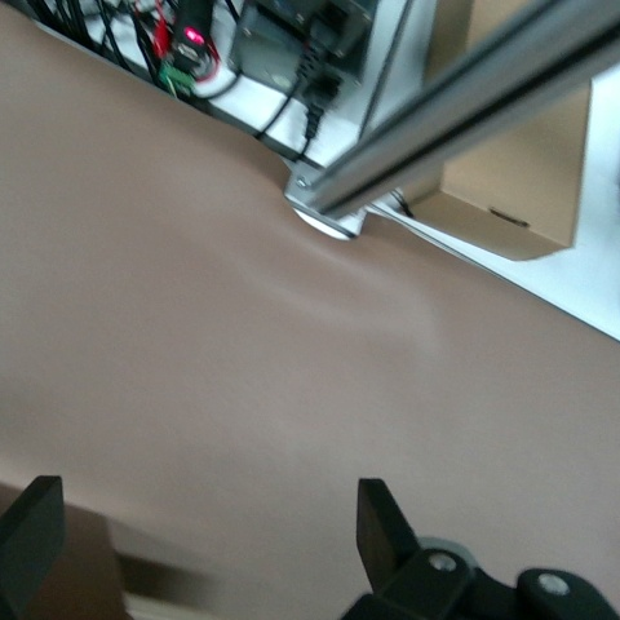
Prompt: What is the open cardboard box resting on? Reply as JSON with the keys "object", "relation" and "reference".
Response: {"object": "cardboard box", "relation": "on", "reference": "white surface"}

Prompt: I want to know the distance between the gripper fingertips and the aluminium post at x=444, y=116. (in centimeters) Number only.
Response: 22.3

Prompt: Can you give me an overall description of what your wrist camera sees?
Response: A plain beige-brown surface fills most of the view, with black gripper fingers at the bottom edge. Along the top there is a silvery metal post, and beyond it a white surface holding black cables, electrical equipment and a cardboard box. A small pinkish-red light glows among the cables at the upper left.

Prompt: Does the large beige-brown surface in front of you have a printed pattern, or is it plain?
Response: Plain, no printed pattern

